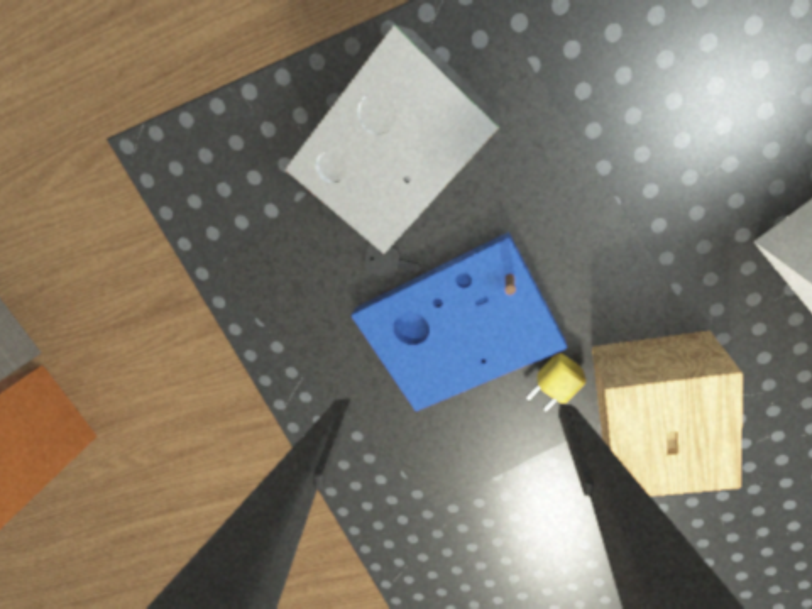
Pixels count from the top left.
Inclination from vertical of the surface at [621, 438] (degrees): 90
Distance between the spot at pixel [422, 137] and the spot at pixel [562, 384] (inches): 9.2
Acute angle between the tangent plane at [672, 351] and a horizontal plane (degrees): 90
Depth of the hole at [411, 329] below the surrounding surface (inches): 0.5
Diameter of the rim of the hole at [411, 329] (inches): 1.2
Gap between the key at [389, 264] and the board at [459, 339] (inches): 0.2
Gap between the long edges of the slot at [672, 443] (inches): 0.4
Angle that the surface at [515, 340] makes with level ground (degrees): 0
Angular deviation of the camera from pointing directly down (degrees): 26
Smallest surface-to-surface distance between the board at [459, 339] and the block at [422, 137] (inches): 1.8
